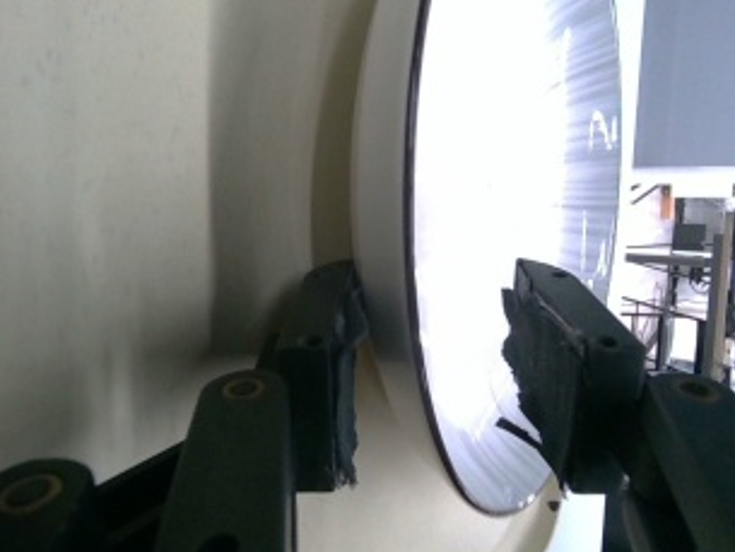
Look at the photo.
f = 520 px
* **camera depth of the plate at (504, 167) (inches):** 7.4
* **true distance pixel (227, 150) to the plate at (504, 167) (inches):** 4.8
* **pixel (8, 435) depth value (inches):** 2.4
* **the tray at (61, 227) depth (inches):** 2.8
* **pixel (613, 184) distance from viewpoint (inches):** 9.7
